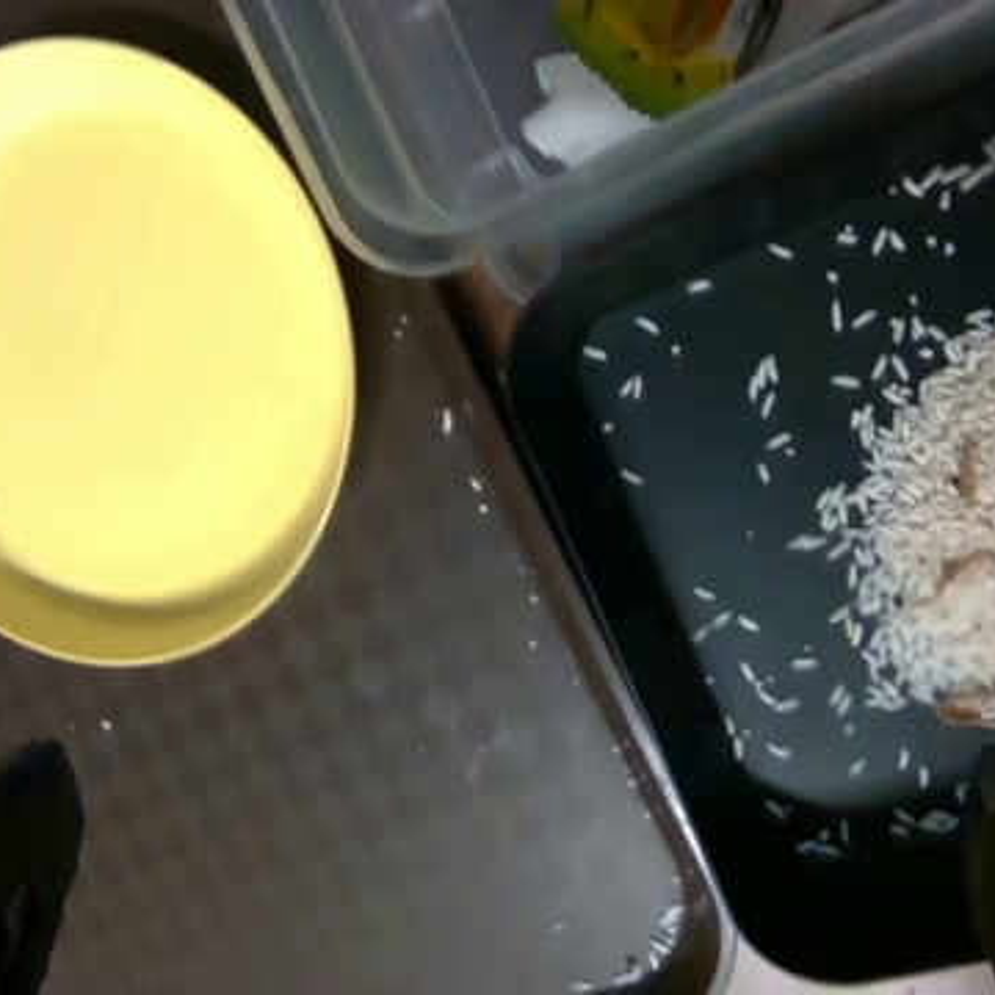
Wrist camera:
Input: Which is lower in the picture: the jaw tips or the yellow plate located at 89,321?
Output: the jaw tips
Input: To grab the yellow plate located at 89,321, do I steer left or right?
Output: left
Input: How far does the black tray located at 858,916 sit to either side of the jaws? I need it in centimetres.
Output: 9.6 right
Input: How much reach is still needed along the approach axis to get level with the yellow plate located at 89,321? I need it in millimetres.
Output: 208
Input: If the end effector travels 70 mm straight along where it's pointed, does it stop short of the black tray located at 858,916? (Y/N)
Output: Y
